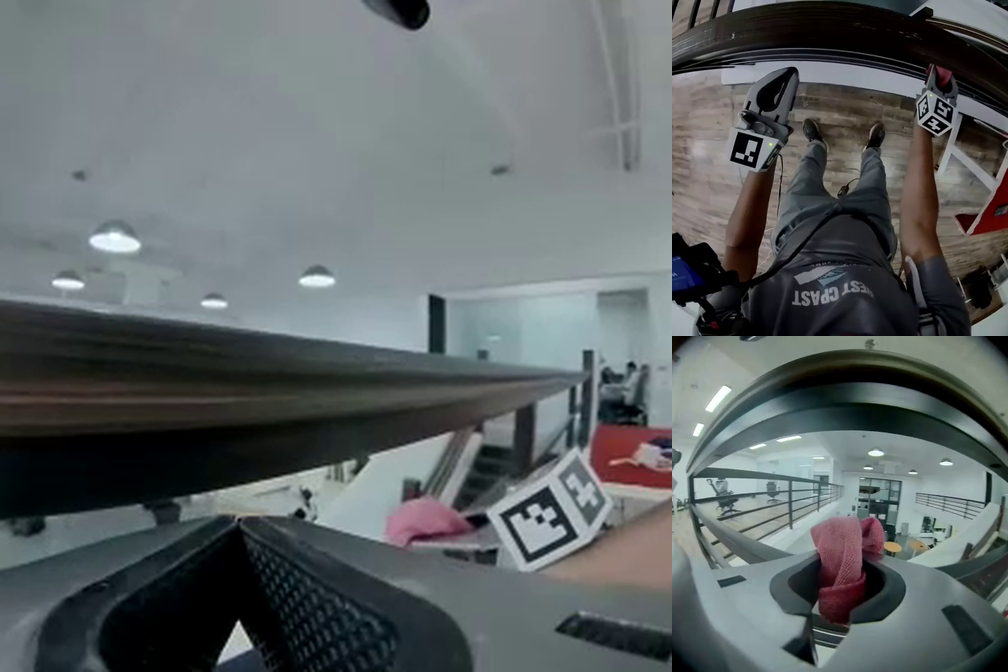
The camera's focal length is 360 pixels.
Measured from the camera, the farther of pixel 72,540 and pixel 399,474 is pixel 72,540.
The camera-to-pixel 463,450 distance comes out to 5.0 m.
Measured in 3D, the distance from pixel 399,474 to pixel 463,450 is 1.6 m.
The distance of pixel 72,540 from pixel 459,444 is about 7.1 m.
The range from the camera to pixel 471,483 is 4.9 m.
